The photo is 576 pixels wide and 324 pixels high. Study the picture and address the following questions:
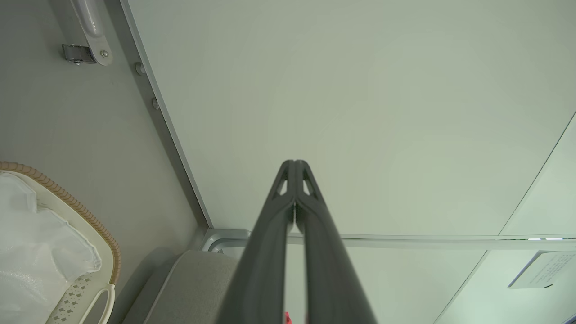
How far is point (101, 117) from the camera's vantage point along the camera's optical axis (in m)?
0.505

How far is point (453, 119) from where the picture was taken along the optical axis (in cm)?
54.7

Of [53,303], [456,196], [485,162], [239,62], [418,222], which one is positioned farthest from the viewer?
[418,222]

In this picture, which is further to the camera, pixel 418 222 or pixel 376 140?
pixel 418 222

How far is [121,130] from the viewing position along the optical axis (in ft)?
1.849

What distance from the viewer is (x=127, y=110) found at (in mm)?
581

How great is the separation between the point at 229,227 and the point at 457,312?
1211mm

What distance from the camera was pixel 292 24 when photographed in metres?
0.482

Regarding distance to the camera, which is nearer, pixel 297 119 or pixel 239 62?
pixel 239 62

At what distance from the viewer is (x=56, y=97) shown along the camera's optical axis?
41.2cm

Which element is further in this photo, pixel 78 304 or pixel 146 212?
pixel 146 212

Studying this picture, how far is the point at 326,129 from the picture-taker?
61.3 centimetres

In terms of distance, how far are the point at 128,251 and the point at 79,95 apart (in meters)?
0.407

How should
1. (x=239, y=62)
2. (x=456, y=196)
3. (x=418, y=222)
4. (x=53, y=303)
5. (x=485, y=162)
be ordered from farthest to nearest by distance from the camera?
(x=418, y=222) → (x=456, y=196) → (x=485, y=162) → (x=239, y=62) → (x=53, y=303)

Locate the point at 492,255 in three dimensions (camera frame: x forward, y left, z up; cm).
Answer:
(80.8, -78.5, -38.3)

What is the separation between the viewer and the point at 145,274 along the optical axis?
0.629m

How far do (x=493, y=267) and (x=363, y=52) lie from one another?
1.017 meters

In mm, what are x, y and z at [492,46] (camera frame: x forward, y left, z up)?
(450, -440, 236)

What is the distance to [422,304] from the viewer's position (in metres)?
1.041

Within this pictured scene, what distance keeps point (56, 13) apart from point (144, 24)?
160 mm

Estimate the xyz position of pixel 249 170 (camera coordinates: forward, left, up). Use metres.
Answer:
(0.717, 0.125, -0.049)

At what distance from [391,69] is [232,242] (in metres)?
0.844

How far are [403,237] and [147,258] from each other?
0.875m
